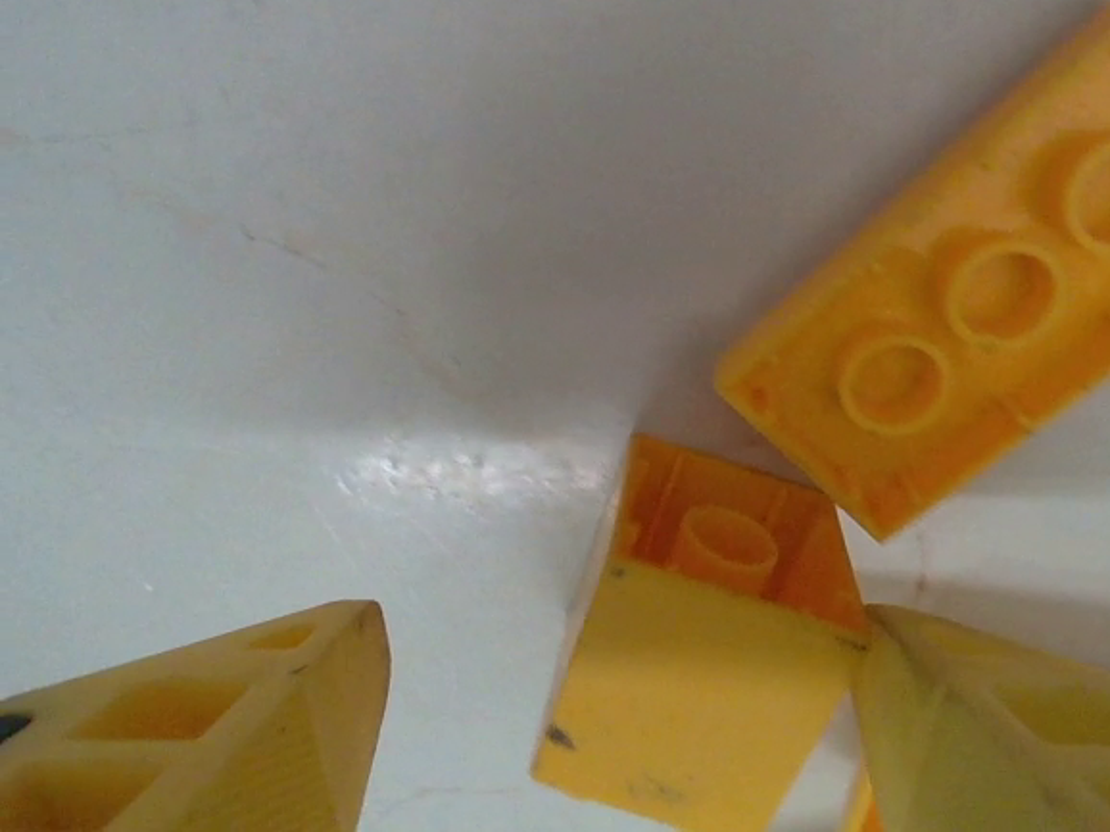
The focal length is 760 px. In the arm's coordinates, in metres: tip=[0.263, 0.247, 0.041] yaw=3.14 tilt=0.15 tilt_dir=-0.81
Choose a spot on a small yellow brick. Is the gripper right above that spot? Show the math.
Small yellow brick: at (701, 671)
Going straight down, the gripper lands at: (621, 640)
Gap right in the picture ≈ 0.010 m
Gap up in the picture ≈ 0.000 m
Picture right, in the arm's axes = (cos(yaw), sin(yaw)) = (cos(3.14), sin(3.14)) = (-1.000, 0.002)
Picture up, in the arm's axes = (-sin(yaw), cos(yaw)) = (-0.002, -1.000)
Move = gap right × picture right + gap up × picture up = 0.010 × (-1.000, 0.002) + 0.000 × (-0.002, -1.000) = (-0.010, 0.000) m
Target = tip + move = (0.263, 0.247) + (-0.010, 0.000) = (0.253, 0.247) m
Distance to move = √((-0.010)² + 0.000²) = 0.010 m
Lined up (within 0.02 m)? 0.010 < 0.02, so yes
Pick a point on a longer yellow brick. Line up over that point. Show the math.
Longer yellow brick: at (980, 314)
Going straight down, the gripper lands at: (621, 640)
Gap right in the picture ≈ 0.041 m
Gap up in the picture ≈ 0.039 m
Picture right, in the arm's axes = (cos(yaw), sin(yaw)) = (cos(3.14), sin(3.14)) = (-1.000, 0.002)
Picture up, in the arm's axes = (-sin(yaw), cos(yaw)) = (-0.002, -1.000)
Move = gap right × picture right + gap up × picture up = 0.041 × (-1.000, 0.002) + 0.039 × (-0.002, -1.000) = (-0.041, -0.039) m
Target = tip + move = (0.263, 0.247) + (-0.041, -0.039) = (0.222, 0.208) m
Distance to move = √((-0.041)² + (-0.039)²) = 0.057 m
Lined up already (within 0.02 m)? 0.057 ≥ 0.02, so no
